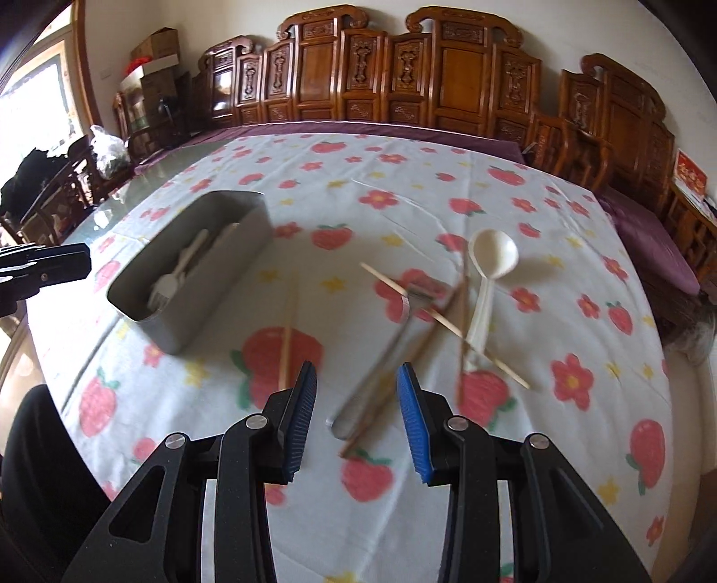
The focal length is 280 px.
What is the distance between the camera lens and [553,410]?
173 mm

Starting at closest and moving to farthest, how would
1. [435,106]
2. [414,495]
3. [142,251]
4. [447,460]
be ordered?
[447,460] < [414,495] < [142,251] < [435,106]

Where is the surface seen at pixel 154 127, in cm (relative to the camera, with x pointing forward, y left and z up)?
(114.4, 131.2, 113.6)

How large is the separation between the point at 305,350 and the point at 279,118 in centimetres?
150.9

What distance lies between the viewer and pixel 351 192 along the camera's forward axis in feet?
1.28

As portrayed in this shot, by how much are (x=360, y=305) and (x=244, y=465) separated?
0.20 m

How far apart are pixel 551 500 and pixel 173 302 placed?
264mm

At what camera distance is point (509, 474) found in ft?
0.20

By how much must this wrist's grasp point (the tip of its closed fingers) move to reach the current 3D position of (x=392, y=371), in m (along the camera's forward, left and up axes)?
(0.080, -0.026, -0.017)

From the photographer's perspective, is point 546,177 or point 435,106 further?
point 435,106

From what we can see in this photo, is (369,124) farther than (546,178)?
Yes

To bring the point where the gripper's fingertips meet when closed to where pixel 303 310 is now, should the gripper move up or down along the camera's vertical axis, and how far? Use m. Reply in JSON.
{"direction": "up", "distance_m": 0.030}

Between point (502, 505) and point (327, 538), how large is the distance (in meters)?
0.12

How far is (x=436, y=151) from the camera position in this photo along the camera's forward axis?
51.1cm

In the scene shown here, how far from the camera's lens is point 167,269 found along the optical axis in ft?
0.97

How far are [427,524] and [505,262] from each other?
0.26 m

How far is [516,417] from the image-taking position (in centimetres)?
17.5

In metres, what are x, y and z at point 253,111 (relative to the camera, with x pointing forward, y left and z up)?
(1.246, 0.602, 1.115)

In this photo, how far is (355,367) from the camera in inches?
8.40

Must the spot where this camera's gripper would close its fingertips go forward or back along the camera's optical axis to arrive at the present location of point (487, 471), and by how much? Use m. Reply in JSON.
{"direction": "back", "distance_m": 0.072}

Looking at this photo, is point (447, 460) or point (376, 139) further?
point (376, 139)

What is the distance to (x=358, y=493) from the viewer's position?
0.15m

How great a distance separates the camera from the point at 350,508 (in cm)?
14.5

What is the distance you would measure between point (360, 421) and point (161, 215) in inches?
20.12

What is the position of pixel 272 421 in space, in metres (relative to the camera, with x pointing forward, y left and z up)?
(0.077, 0.026, -0.037)

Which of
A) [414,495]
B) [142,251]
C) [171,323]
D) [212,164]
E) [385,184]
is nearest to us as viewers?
[414,495]

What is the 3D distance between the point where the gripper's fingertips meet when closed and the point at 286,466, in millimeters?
71
